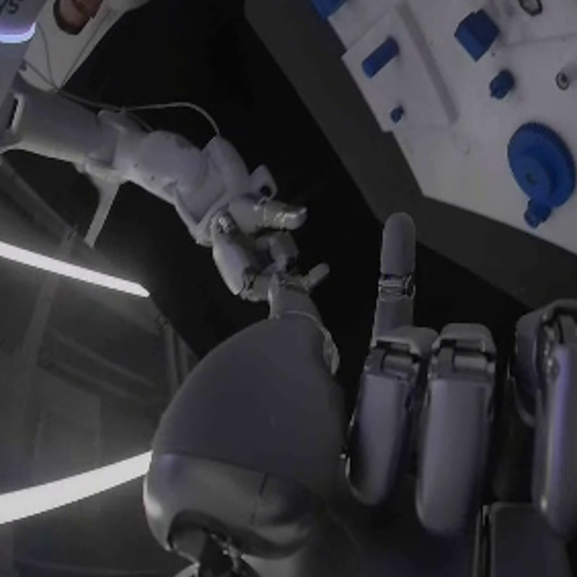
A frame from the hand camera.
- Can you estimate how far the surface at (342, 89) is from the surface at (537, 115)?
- Approximately 35.8 cm.
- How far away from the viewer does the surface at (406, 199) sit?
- The depth is 50.8 cm.
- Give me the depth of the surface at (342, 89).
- Estimated at 43.4 cm.
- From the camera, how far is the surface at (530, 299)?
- About 29.0 cm.
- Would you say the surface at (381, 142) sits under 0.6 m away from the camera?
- yes
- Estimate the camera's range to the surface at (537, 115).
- Roughly 13.4 cm.
